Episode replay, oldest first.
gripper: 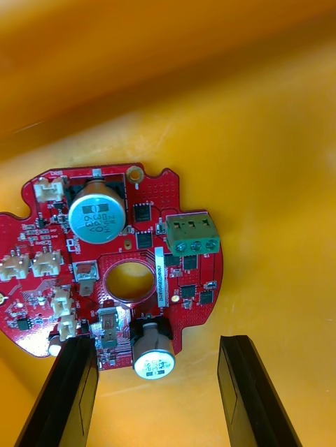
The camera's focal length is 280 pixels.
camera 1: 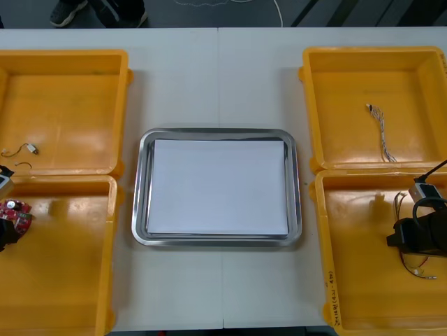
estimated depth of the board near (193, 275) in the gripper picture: 10.9 centimetres.
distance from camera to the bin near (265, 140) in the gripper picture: 9.3 centimetres.
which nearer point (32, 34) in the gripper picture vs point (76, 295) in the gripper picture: Point (32, 34) in the gripper picture.
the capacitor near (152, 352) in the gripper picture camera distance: 10.0 centimetres.
